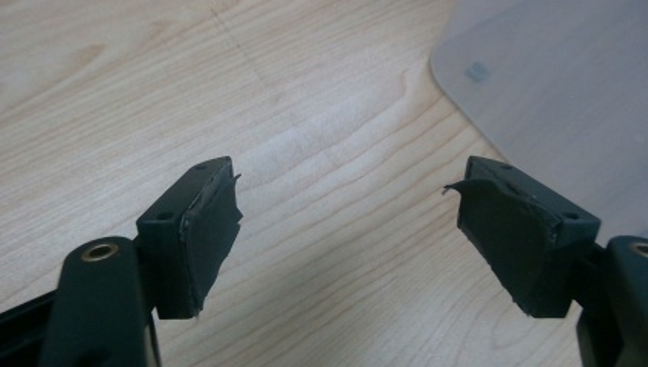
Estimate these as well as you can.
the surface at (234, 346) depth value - 0.13 m
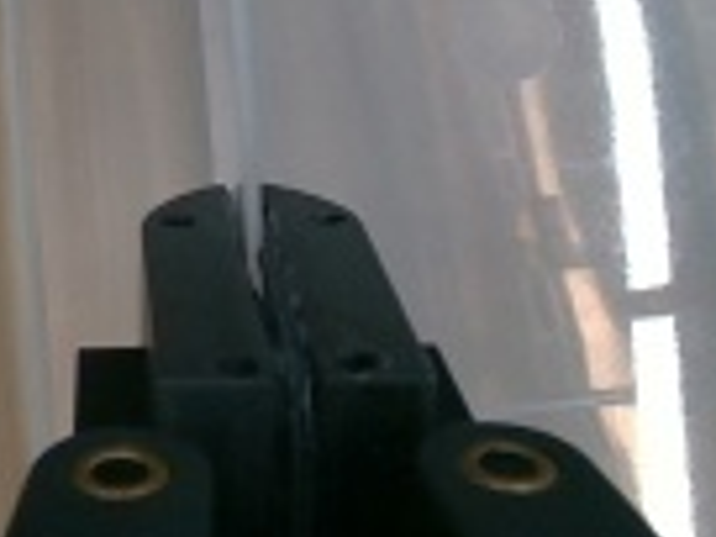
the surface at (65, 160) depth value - 0.28 m
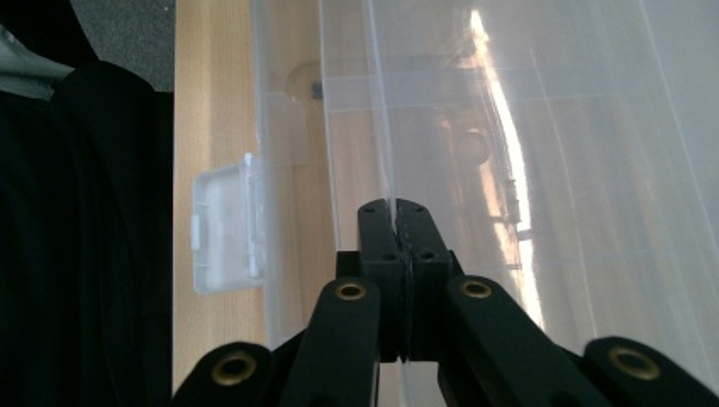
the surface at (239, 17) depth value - 0.32 m
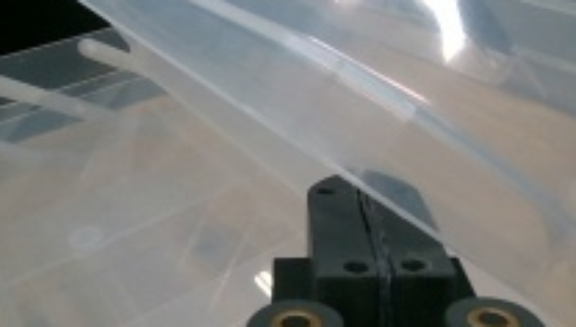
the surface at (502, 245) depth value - 0.09 m
